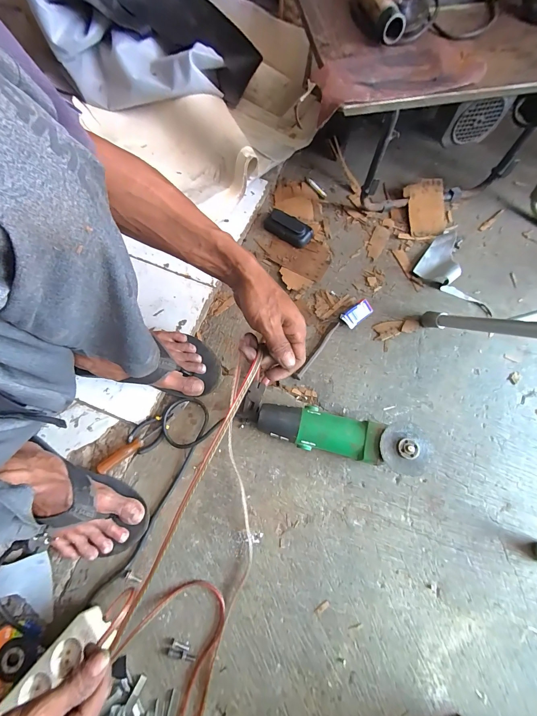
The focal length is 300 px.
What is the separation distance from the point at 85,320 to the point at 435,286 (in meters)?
0.624

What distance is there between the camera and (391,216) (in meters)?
0.662

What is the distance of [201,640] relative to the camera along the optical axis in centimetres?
42.9

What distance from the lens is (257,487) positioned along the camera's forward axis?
0.493 meters

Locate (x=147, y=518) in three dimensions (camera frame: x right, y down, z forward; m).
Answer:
(-0.191, 0.254, 0.466)

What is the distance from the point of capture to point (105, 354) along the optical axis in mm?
403

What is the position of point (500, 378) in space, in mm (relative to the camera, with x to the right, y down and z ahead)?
(436, 38, 554)

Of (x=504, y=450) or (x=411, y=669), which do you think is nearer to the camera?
(x=411, y=669)

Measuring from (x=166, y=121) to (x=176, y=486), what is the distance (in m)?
0.758

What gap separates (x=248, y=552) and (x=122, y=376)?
0.347m

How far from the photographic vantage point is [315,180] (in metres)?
0.694

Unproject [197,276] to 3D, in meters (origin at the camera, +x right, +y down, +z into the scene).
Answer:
(-0.143, -0.165, 0.596)

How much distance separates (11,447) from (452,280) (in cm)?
76.5

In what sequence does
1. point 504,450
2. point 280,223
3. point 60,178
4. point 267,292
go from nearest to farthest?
point 60,178 → point 267,292 → point 504,450 → point 280,223

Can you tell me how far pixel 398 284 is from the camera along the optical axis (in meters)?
0.613

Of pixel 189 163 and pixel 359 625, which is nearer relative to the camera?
pixel 359 625

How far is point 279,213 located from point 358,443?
49.8 centimetres

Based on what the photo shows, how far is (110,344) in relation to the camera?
1.208 ft

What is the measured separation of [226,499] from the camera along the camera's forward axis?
48.8cm

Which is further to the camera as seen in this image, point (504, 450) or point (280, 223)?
point (280, 223)

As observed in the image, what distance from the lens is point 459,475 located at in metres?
0.500

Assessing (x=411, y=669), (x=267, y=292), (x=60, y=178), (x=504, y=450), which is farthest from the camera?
(x=504, y=450)

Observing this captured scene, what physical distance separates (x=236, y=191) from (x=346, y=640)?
80.7 centimetres
